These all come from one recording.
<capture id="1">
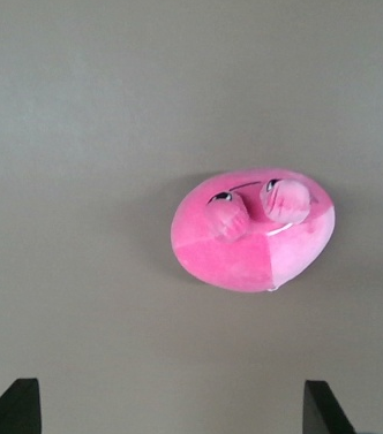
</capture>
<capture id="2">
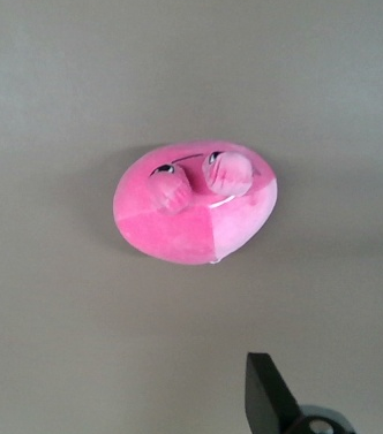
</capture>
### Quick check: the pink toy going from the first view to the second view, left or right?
left

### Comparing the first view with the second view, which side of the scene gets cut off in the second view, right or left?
left

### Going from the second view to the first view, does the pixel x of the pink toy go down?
no

